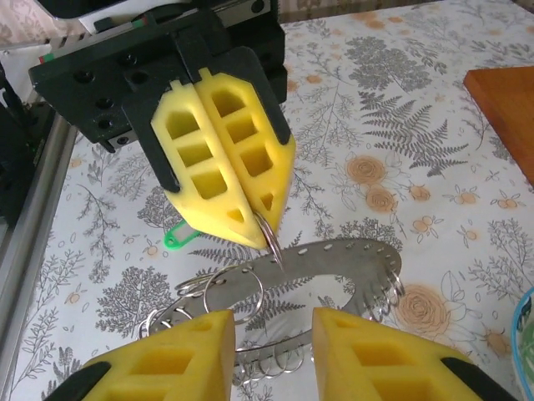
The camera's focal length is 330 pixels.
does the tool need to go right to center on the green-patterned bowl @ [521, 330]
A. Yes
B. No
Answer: A.
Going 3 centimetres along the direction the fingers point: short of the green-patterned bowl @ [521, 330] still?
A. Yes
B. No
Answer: A.
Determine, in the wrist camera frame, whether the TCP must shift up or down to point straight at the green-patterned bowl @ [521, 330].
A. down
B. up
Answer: A.
